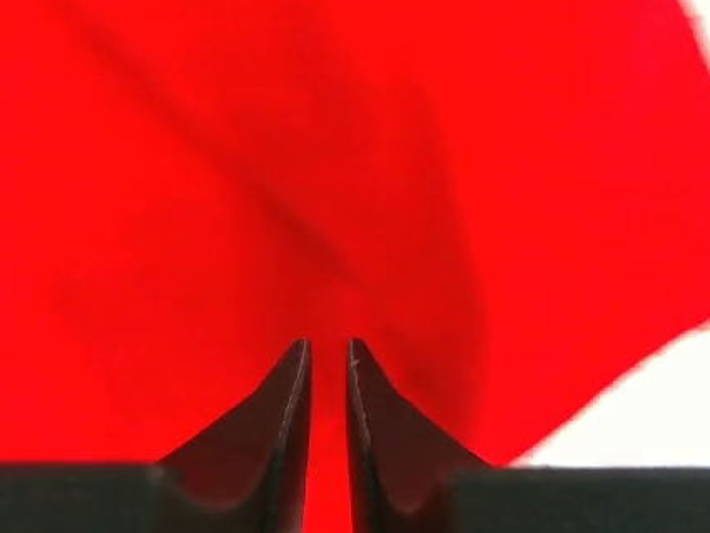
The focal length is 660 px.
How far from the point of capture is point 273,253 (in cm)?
15.5

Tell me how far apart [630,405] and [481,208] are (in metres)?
0.081

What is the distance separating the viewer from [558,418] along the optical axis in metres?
0.181

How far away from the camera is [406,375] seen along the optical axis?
167 millimetres

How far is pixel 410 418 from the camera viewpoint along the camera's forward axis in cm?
9.7

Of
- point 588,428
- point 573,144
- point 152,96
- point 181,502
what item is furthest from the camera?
point 588,428

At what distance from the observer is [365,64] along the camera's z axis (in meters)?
0.144

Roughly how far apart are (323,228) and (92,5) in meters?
0.067

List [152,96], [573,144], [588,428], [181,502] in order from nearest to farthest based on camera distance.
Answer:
[181,502], [152,96], [573,144], [588,428]

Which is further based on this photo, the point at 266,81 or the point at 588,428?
the point at 588,428

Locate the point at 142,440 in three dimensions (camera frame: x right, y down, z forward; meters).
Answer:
(-0.054, 0.044, 0.164)

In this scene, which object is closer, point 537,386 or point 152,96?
point 152,96

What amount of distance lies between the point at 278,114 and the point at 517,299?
0.074 metres

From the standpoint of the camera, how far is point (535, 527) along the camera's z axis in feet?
0.105

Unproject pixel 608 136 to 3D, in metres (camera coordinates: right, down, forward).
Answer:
(0.061, -0.031, 0.159)

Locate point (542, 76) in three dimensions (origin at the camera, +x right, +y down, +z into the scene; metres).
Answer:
(0.043, -0.044, 0.153)

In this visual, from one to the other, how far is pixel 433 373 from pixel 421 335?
0.036ft

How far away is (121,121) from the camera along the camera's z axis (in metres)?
0.142

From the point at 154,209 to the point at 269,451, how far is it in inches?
3.23

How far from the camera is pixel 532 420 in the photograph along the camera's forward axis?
0.580ft

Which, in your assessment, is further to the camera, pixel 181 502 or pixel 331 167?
pixel 331 167

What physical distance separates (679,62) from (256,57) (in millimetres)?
99

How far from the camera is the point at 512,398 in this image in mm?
172
